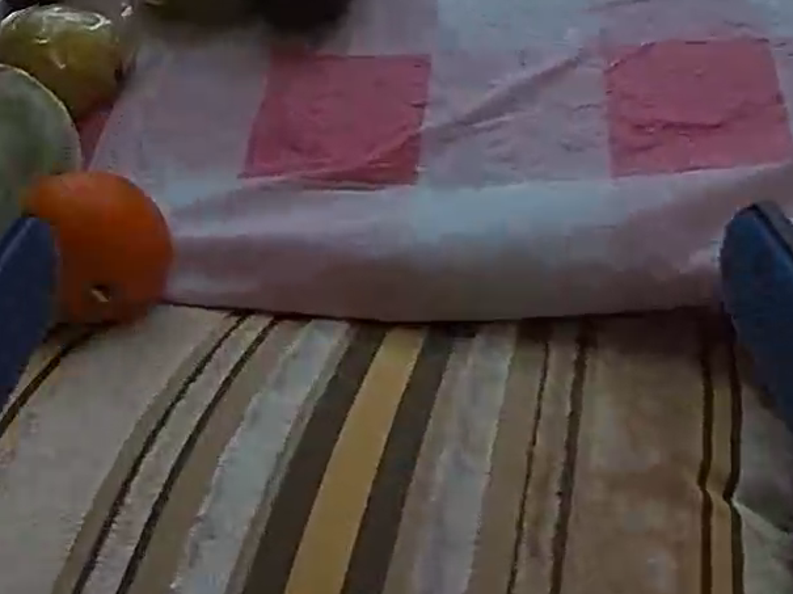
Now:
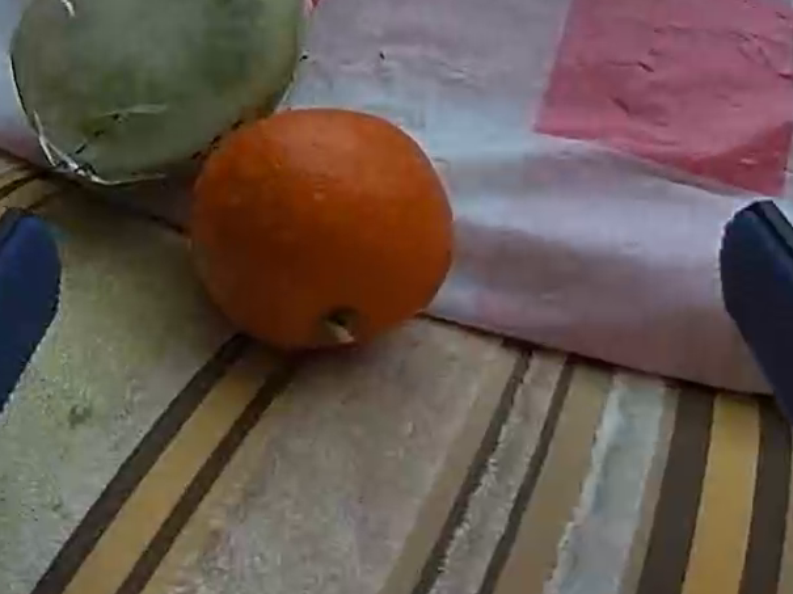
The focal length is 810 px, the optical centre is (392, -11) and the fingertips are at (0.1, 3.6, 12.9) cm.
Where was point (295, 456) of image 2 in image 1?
[75, 377]
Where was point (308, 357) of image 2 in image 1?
[96, 329]
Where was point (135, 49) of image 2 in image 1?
out of view
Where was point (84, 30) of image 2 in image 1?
out of view
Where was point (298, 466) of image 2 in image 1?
[76, 381]
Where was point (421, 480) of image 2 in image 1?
[157, 382]
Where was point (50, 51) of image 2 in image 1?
out of view
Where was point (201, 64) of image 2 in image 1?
[14, 164]
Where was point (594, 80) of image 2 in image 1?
[279, 137]
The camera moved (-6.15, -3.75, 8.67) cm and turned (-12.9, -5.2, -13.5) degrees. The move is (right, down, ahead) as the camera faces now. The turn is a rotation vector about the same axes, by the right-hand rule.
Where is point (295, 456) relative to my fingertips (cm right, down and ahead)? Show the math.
Match in image 1: (75, 377)
Lens distortion: noticeable, but triangulation still works here
With the camera's turn undone = (75, 377) rotated by (12.9, 5.2, 13.5) degrees = (121, 98)
Shift in y = 98 − 456 = -358 px
Pixels from centre = 98 − (-11) = 109 px
Depth = (focal length × move down − pixels from centre × move ahead) / shift = (810 × (-3.75) − 109 × 8.67) / (-358) = (-3037.5 − 945.03) / (-358) = -3982.53 / (-358) = 11.1 cm
Right of the camera ≈ -1.5 cm
Down from the camera ≈ 7.3 cm
Offset = (right, down, depth) − fingertips = (-1.5, 7.3, 11.1) − (0.1, 3.6, 12.9) = (-1.6, 3.7, -1.8) cm
Between the fingers? no
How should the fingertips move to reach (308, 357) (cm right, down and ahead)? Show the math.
Match in image 1: (96, 329)
Lens distortion: noticeable, but triangulation still works here
With the camera's turn undone = (96, 329) rotated by (12.9, 5.2, 13.5) degrees = (146, 63)
Shift in y = 63 − 357 = -294 px
Pixels from centre = 63 − (-11) = 74 px
Depth = (focal length × move down − pixels from centre × move ahead) / shift = (810 × (-3.75) − 74 × 8.67) / (-294) = (-3037.5 − 641.58) / (-294) = -3679.08 / (-294) = 12.5 cm
Right of the camera ≈ -1.4 cm
Down from the camera ≈ 6.2 cm
Offset = (right, down, depth) − fingertips = (-1.4, 6.2, 12.5) − (0.1, 3.6, 12.9) = (-1.5, 2.6, -0.4) cm
Between the fingers? no
